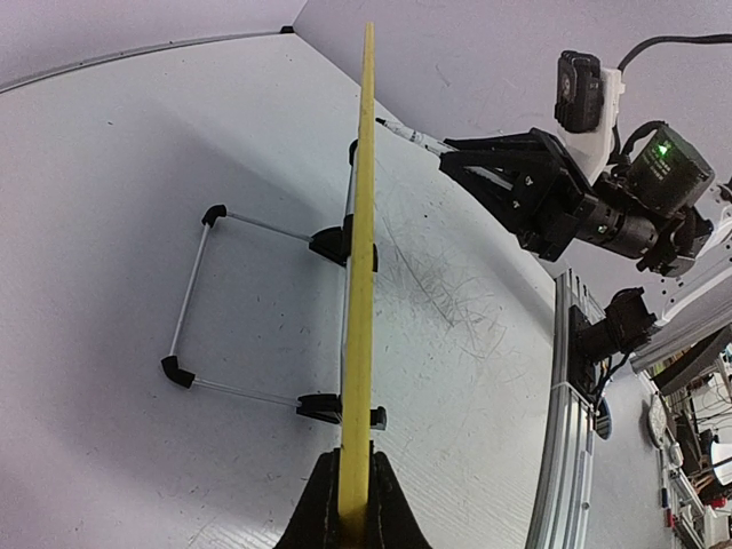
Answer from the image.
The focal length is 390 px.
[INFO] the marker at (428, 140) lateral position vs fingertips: right 2.0 inches
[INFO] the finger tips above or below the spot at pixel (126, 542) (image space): above
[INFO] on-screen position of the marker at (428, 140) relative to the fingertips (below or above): above
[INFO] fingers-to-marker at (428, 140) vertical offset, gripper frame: up 2.2 inches
